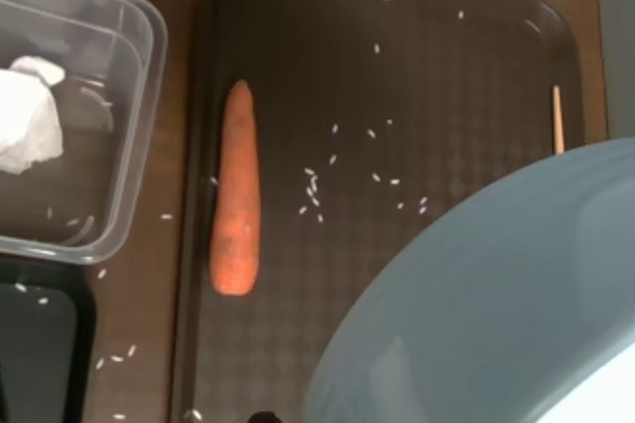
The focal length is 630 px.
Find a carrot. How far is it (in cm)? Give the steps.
Location: (236, 228)
Edge pixels: (235, 84), (235, 294)
Span in pixels = 294 - 84 = 210 px
Actual span ≈ 13.5 cm
Distance = focal length * actual span / span in pixels = 630 * 13.5 / 210 = 40.5 cm
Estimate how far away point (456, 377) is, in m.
0.063
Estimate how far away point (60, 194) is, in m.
0.363
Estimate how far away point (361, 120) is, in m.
0.435
